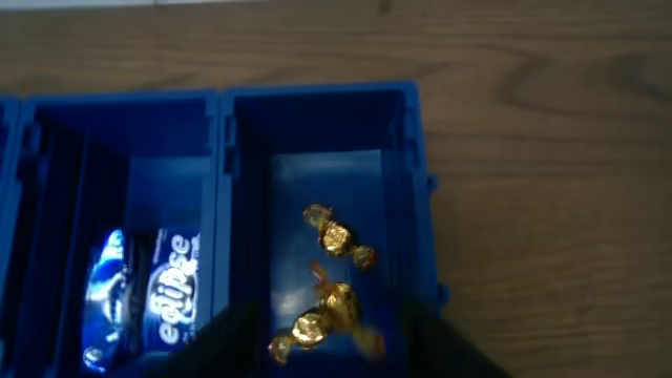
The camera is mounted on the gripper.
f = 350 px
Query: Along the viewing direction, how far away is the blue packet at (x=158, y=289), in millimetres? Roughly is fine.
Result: 197 millimetres
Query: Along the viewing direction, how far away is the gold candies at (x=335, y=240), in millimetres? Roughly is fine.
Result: 220 millimetres
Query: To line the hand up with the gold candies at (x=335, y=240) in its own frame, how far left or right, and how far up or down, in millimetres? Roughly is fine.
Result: left by 1 millimetre, then down by 58 millimetres
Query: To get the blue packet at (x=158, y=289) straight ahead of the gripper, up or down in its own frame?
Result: down
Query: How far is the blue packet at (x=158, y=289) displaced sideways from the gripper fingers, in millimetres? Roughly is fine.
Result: left by 103 millimetres
